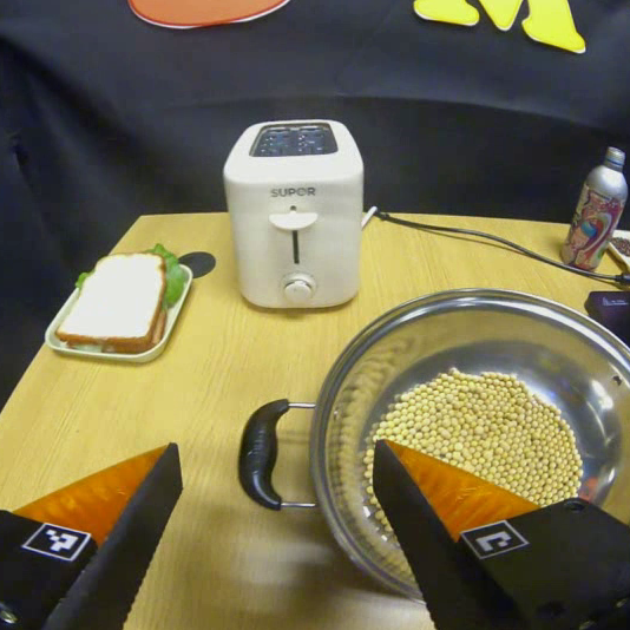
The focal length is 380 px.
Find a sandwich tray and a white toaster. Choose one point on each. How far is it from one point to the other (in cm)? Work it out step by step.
Sandwich tray: at (58, 345), depth ~ 32.0 cm
White toaster: at (294, 171), depth ~ 28.1 cm
Difference across the image ~ 28.2 cm
Depth difference = 32.0 - 28.1 = 3.9 cm
Total distance = sqrt(difference across the image**2 + depth difference**2) = sqrt(28.2**2 + 3.9**2) = 28.5 cm
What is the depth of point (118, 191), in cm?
58.6
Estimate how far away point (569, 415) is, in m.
0.228
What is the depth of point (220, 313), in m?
0.373
